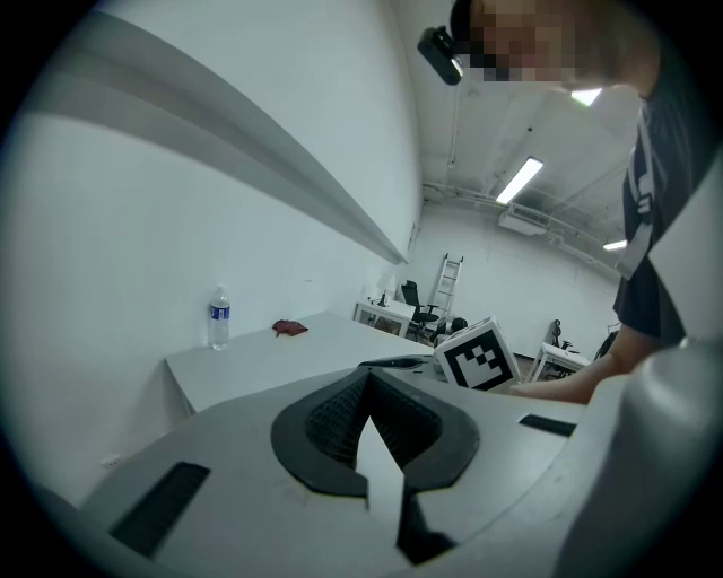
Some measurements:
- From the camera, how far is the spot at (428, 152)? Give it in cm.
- It's 205.1 cm away.
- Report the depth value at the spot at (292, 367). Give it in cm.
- Roughly 56.1 cm.
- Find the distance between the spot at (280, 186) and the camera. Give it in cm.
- 57.5 cm, roughly.
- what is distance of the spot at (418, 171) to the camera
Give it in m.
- Looks like 2.157 m.
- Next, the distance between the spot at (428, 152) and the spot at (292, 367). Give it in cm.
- Around 299.9 cm, point to point.
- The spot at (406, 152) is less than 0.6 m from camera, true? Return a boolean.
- false
